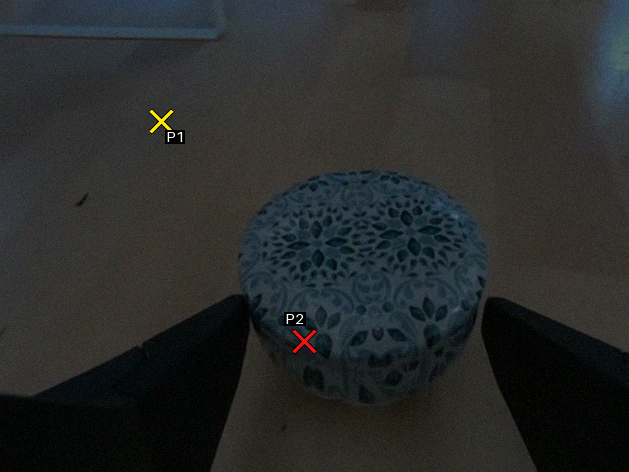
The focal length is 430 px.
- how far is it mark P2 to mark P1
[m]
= 0.190
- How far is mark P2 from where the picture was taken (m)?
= 0.089
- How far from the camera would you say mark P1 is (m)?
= 0.237
